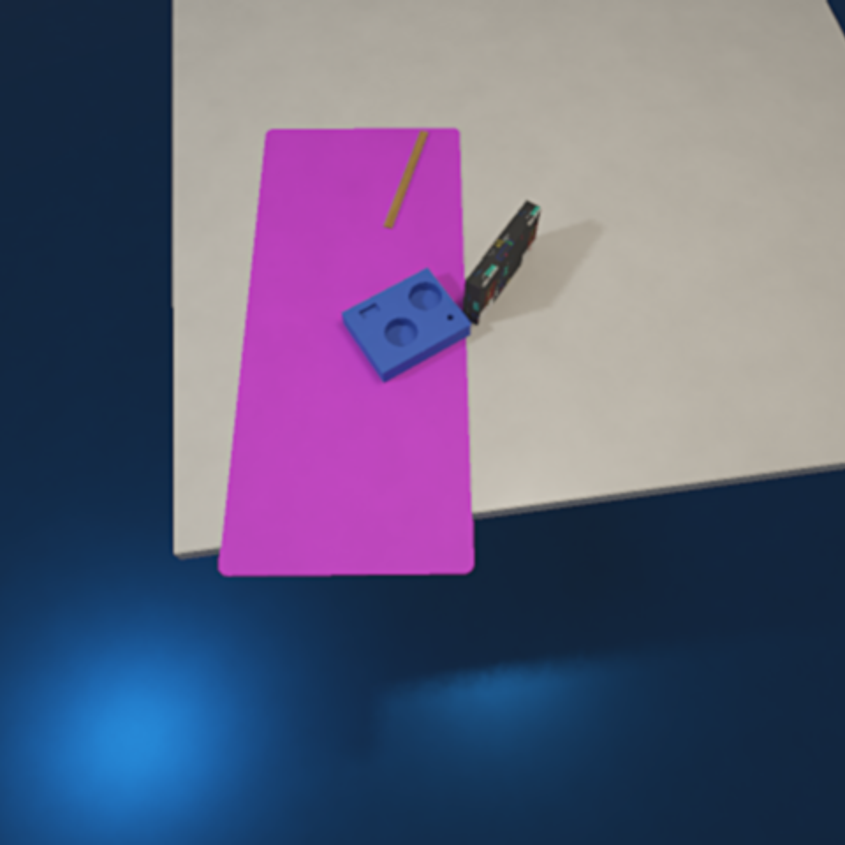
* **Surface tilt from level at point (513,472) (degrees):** 0°
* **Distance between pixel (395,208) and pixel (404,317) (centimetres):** 19 centimeters
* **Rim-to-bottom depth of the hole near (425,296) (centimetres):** 2 centimeters
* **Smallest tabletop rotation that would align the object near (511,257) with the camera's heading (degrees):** 35°
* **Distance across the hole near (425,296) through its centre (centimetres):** 4 centimeters
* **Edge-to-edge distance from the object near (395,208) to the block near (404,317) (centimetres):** 10 centimeters
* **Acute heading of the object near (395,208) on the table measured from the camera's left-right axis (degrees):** 74°
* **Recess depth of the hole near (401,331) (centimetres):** 2 centimeters
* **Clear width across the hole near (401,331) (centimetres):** 4 centimeters
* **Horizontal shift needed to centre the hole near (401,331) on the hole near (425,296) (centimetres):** 6 centimeters
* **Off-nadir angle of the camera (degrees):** 24°
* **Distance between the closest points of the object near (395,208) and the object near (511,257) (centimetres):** 16 centimeters
